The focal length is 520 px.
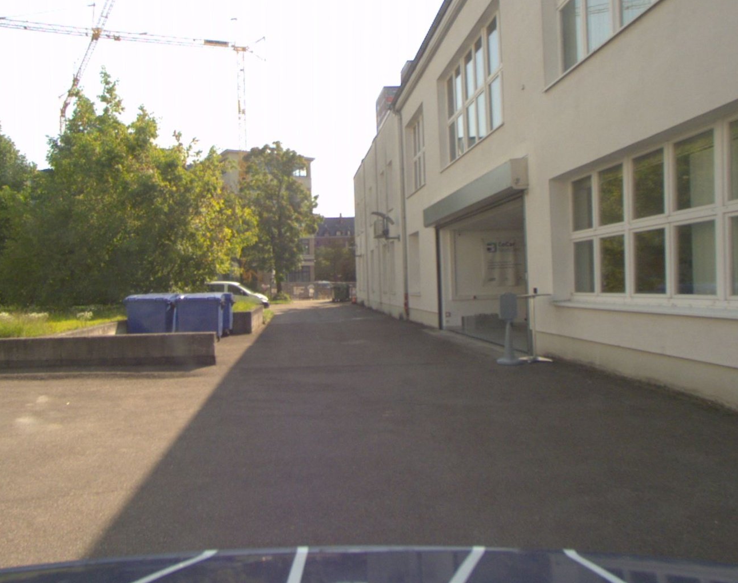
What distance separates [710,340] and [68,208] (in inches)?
687

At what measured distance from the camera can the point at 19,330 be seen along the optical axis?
8.93 metres

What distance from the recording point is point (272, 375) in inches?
352

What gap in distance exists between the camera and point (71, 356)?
848cm

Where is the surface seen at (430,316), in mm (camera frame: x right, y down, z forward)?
(1894, 834, 17671)

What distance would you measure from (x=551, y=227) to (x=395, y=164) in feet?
43.9

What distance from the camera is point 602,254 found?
408 inches

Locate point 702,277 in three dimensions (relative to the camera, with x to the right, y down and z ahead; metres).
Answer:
(3.98, -0.18, 6.93)

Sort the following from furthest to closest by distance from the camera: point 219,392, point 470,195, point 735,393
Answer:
point 470,195
point 219,392
point 735,393

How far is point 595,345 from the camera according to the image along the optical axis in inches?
320

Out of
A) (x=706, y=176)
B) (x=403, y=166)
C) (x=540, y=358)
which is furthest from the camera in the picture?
(x=403, y=166)

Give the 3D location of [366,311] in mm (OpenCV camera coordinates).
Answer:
(-331, 1045, 28113)

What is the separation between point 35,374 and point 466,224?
36.2ft

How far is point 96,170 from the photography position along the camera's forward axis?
1590 cm

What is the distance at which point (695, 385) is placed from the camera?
20.7 feet

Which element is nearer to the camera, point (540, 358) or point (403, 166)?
point (540, 358)

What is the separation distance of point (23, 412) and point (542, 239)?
8.65 m

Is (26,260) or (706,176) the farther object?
(26,260)

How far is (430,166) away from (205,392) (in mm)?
11454

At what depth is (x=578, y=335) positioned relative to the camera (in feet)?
28.2

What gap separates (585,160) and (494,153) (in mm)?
3593

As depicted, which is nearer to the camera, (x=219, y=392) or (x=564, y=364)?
(x=219, y=392)

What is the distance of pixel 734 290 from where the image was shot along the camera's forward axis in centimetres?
609
